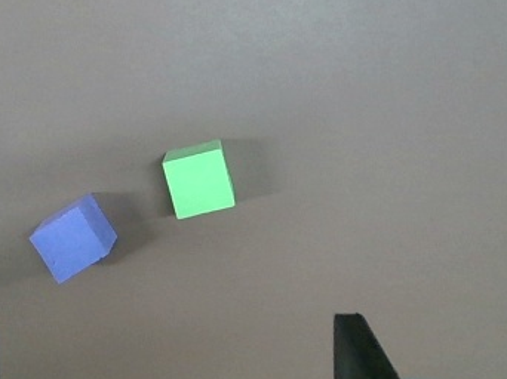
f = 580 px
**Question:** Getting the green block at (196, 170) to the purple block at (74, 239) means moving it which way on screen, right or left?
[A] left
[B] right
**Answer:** A

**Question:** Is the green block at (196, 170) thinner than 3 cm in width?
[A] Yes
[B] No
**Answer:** B

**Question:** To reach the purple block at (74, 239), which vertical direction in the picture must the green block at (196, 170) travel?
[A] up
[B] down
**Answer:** B

